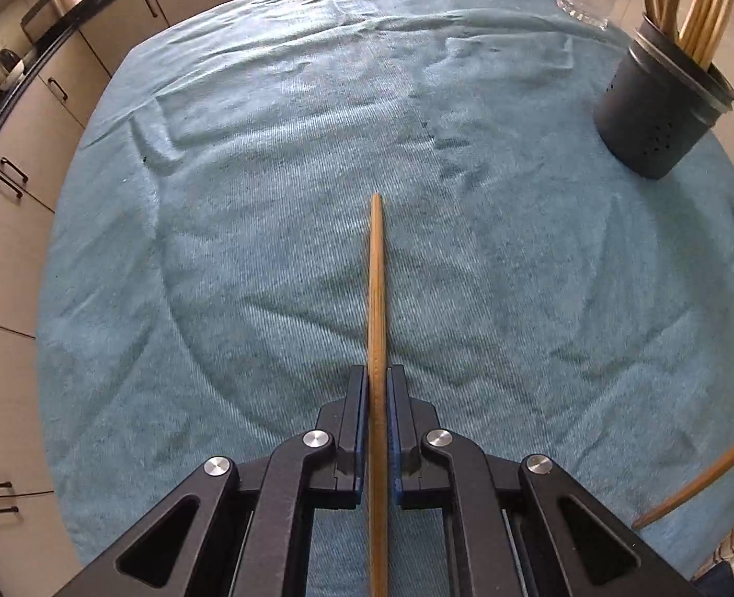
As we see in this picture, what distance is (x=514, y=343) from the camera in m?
0.128

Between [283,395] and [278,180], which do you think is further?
[278,180]

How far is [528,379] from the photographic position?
123 mm

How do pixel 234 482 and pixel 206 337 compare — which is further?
pixel 206 337

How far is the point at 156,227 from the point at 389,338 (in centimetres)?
14.7

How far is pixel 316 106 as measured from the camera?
0.173m

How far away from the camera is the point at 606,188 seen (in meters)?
0.149

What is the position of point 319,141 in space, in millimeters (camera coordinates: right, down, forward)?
(-27, -88, 164)

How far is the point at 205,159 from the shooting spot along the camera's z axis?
167 mm

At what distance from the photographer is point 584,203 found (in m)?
0.146

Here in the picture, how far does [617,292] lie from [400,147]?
14.1 cm

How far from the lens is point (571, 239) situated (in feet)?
0.460

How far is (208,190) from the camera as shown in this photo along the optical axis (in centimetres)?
15.9

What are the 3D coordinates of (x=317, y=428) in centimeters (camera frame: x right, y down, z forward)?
(-1.5, 3.9, 9.1)

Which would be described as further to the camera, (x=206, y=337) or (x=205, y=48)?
(x=205, y=48)

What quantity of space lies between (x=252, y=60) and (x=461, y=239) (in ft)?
0.730

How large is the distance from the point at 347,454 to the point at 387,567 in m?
0.070

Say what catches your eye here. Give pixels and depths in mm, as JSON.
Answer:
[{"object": "blue cloth", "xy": [222, 257], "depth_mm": 147}]
